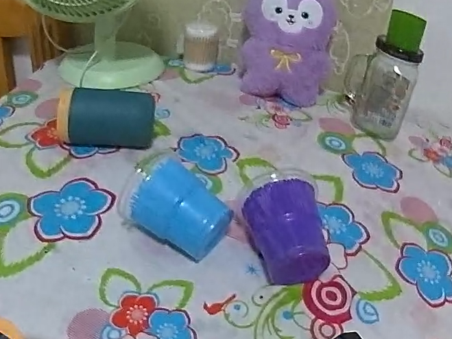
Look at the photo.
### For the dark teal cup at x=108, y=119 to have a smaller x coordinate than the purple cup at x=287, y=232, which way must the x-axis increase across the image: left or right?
Right.

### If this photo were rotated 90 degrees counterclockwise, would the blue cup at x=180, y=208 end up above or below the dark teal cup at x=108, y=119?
Above.

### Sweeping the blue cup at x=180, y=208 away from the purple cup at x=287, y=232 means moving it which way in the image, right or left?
Left.

